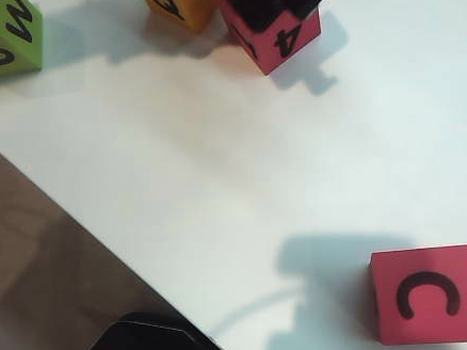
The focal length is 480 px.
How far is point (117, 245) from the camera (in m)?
0.360
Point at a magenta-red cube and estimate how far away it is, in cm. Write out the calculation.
Position in the image: (424, 286)
Endpoints: (422, 249), (430, 342)
Span in the image = √((430 - 422)² + (342 - 249)²) = 93 px
Physical span ≈ 4.9 cm
Distance = focal length × physical span / span in the image = 480 × 4.9 / 93 = 25.3 cm
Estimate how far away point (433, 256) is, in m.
0.263
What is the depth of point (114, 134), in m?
0.378
